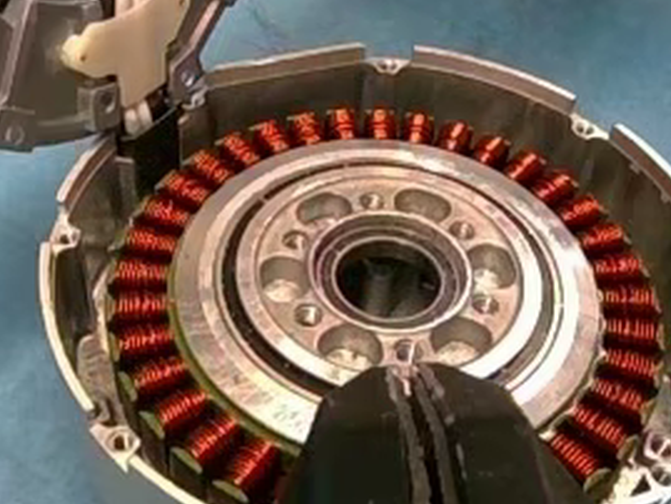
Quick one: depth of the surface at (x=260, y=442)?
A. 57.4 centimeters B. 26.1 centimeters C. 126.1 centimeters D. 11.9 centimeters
D.

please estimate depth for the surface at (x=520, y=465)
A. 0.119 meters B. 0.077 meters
B.

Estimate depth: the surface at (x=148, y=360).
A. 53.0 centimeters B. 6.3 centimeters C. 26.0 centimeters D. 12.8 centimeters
D.

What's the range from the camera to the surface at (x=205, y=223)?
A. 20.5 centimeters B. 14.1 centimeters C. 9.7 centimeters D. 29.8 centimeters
B.

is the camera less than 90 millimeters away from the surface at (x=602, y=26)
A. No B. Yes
A.

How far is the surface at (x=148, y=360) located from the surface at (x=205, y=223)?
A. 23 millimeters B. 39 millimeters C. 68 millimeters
A.

